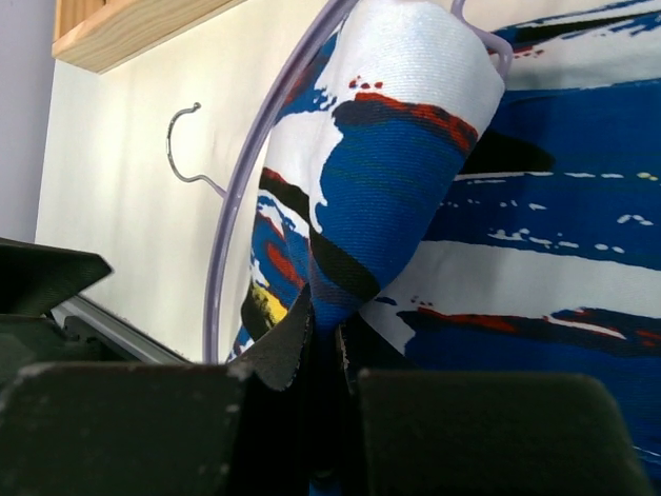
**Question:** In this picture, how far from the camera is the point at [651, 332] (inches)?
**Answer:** 6 inches

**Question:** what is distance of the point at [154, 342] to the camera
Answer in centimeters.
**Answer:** 40 centimeters

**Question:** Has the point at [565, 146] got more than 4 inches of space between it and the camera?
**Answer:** yes

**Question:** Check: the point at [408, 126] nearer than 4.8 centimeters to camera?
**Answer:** no

